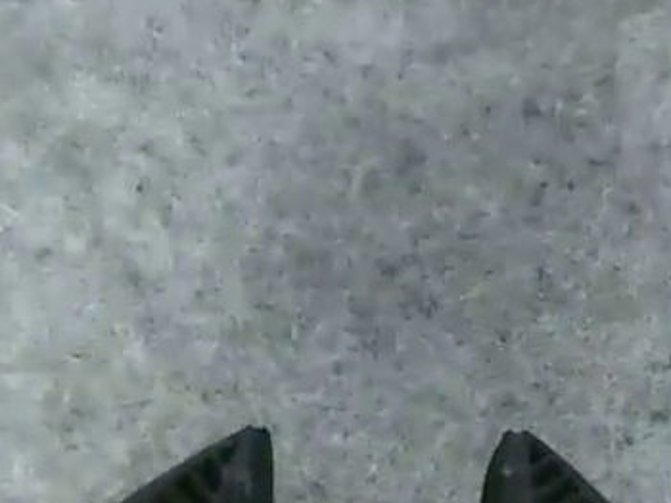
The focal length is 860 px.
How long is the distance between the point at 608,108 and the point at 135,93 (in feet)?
0.289

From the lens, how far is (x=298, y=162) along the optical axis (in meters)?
0.161

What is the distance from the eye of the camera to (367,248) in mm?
162

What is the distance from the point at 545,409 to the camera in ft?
0.547

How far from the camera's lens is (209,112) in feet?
0.527

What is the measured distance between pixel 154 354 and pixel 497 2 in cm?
9.1

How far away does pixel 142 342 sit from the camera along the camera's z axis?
159 mm

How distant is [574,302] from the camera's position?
0.547ft

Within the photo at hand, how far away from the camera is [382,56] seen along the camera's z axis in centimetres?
16.3

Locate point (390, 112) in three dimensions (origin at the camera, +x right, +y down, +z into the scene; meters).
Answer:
(0.010, -0.026, 0.163)

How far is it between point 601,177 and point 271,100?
0.064 meters

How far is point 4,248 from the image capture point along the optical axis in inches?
6.22

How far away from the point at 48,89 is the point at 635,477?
0.133 metres

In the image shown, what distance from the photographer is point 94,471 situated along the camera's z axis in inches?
6.25

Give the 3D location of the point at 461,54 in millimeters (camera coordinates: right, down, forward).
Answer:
(23, -36, 164)

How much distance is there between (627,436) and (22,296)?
11.8 centimetres

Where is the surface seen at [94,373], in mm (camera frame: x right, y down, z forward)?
(-44, 22, 159)

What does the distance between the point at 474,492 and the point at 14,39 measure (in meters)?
0.120
